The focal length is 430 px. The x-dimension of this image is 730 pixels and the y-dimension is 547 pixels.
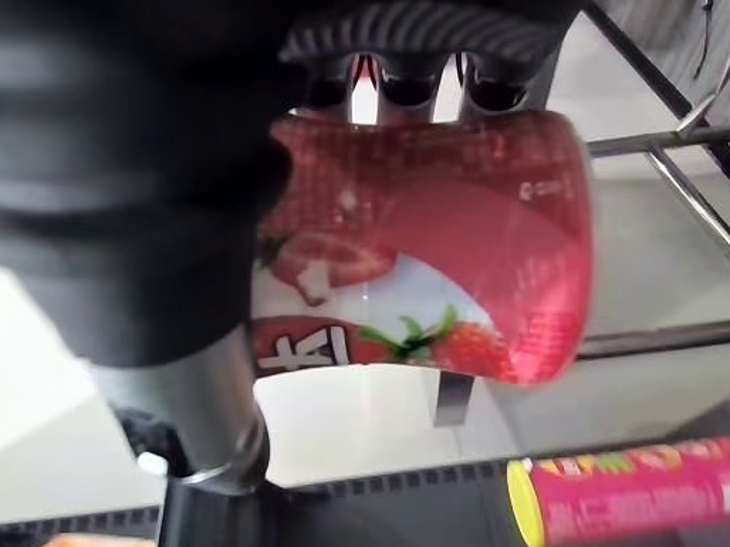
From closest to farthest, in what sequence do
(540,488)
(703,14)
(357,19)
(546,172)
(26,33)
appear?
(26,33) < (357,19) < (546,172) < (540,488) < (703,14)

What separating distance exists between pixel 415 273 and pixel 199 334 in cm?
4.6

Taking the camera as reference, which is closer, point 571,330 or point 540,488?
point 571,330

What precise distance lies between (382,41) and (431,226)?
0.038m

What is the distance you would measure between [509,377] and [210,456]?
0.225 feet

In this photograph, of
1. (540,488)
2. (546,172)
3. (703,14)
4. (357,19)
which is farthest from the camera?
(703,14)

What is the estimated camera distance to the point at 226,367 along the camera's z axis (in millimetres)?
73

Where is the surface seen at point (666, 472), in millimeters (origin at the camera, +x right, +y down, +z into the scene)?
(191, 126, 288)

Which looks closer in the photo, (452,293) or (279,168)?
(279,168)

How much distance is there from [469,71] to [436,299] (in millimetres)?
57

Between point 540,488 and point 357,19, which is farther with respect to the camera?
point 540,488

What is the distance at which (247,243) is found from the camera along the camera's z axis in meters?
0.066

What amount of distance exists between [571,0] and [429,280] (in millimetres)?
53

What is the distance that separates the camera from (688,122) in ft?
2.678

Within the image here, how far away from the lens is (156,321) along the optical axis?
0.060 meters

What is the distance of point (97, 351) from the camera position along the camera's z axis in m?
0.062

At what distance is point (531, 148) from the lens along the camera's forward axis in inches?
3.61

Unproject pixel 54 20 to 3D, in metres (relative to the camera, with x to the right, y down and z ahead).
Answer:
(-0.028, -0.023, 0.036)

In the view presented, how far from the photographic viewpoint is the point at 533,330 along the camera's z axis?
3.71 inches

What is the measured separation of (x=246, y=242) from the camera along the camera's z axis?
0.213 ft

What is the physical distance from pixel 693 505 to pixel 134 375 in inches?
13.66

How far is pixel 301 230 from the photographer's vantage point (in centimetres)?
8.9

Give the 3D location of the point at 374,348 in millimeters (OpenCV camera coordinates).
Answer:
(2, 17, 98)
